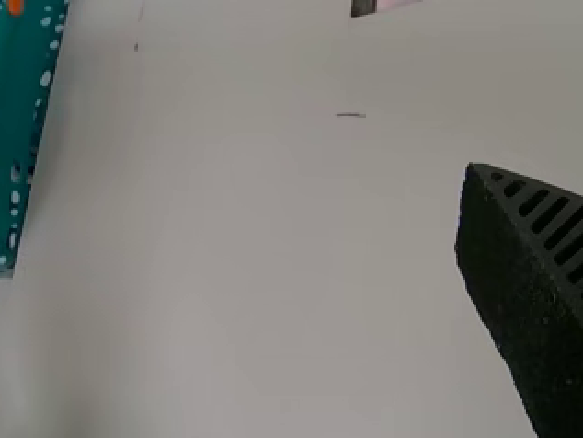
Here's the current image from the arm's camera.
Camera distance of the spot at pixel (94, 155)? about 25.3 inches
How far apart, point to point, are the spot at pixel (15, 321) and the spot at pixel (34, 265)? about 2.1 inches
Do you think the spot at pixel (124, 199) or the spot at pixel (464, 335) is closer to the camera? the spot at pixel (464, 335)
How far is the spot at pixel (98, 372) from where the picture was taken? about 22.5 inches
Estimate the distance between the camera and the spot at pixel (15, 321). about 26.3 inches
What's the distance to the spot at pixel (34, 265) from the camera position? about 26.3 inches
